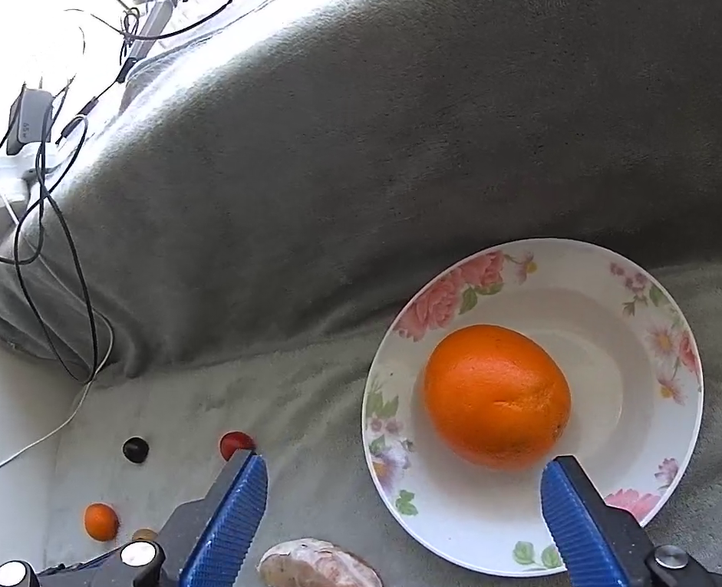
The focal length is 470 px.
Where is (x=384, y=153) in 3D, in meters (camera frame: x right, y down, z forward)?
(0.011, -0.071, 0.230)

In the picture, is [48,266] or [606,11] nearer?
[606,11]

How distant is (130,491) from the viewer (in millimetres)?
379

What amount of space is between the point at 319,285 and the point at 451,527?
0.618 feet

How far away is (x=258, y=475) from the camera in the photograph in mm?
106

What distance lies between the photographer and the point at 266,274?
1.086 feet

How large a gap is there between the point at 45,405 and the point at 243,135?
494 millimetres

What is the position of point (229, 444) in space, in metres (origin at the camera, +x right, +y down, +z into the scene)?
(-0.096, 0.106, 0.318)

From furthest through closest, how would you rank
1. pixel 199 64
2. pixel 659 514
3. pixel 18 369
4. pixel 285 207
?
pixel 18 369, pixel 285 207, pixel 199 64, pixel 659 514

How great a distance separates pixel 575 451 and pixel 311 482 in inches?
6.52

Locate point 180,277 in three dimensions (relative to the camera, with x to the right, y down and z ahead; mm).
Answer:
(-137, -14, 342)

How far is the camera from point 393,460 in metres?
0.240

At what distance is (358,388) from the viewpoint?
302 millimetres

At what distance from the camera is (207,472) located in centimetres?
34.0

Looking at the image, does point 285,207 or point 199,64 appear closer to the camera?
point 199,64

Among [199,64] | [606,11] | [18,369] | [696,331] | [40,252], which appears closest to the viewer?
[606,11]

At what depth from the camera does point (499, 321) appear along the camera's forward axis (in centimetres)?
26.4

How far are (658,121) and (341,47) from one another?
14.9cm

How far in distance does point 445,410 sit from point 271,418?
0.165 m

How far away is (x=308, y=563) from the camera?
23.3 cm

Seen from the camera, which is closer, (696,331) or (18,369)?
(696,331)

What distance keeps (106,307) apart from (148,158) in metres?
0.217

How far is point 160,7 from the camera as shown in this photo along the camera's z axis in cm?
46.5
